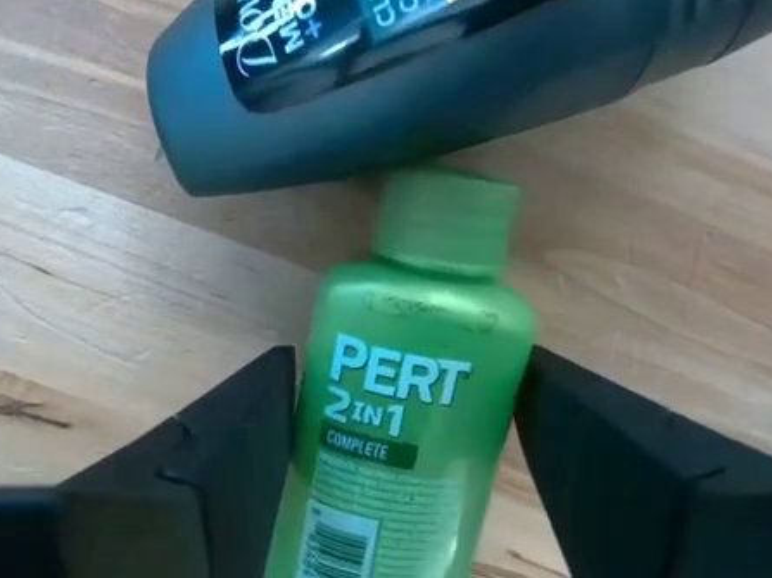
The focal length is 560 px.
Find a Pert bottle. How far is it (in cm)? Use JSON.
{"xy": [411, 423], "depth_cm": 8.6}
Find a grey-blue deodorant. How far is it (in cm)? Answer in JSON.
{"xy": [434, 43], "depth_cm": 7.0}
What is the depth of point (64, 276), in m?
0.114
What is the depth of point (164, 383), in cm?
11.8
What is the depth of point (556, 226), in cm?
10.9
